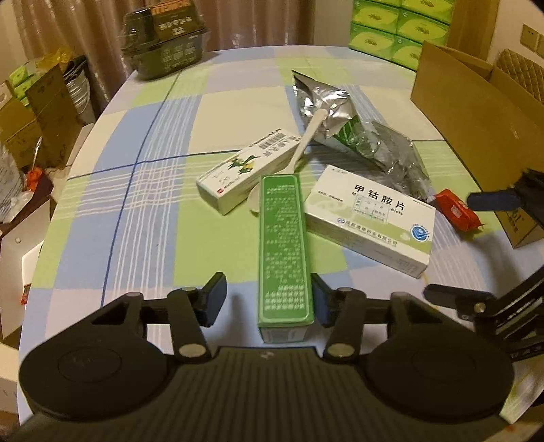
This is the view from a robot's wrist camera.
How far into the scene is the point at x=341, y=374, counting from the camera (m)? approximately 0.051 metres
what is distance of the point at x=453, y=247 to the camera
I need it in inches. approximately 8.3 inches
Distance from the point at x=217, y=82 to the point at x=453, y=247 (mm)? approximately 463 millimetres
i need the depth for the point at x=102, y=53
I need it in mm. approximately 1006 millimetres
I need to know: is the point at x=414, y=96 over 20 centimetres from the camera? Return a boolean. true
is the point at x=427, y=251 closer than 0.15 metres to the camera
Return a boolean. false
